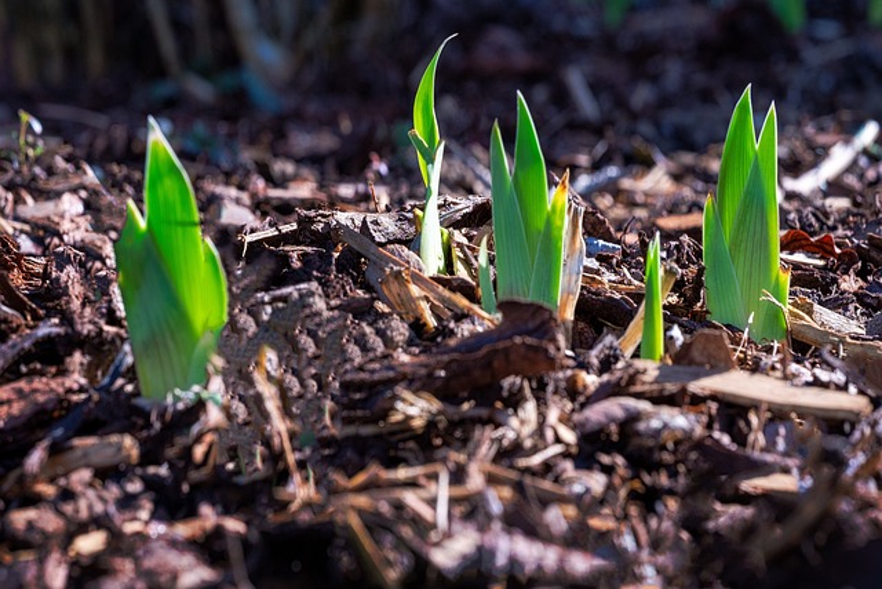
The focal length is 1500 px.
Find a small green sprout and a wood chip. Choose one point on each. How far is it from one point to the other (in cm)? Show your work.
Small green sprout: at (170, 277), depth ≈ 42.4 cm
Wood chip: at (758, 391), depth ≈ 44.3 cm
Difference in the image plane ≈ 17.3 cm
Depth difference = 44.3 - 42.4 = 1.9 cm
Distance = √(difference in the image plane² + depth difference²) = √(17.3² + 1.9²) = 17.4 cm
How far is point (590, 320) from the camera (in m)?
0.503
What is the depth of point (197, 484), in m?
0.418
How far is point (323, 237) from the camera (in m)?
0.520
